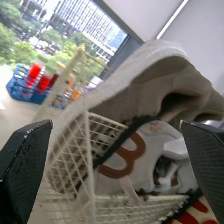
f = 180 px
Relative to the camera, is the point at [161, 27] farther off than the point at [32, 85]?
Yes.

What's the z-distance of the point at [16, 97] from the camera (m)? Number only.
0.494

Tell me if the point at [26, 201] is nearer to the camera than 0.1 meters.
Yes.

how far away is the point at [201, 161] from the camera in this shot
[m] Number only.
0.087

What is the depth value of the point at [35, 146] (m)? Number only.
0.077

How far are the point at [16, 97] and the point at [201, 161] from each other (m)? Number only.
0.514

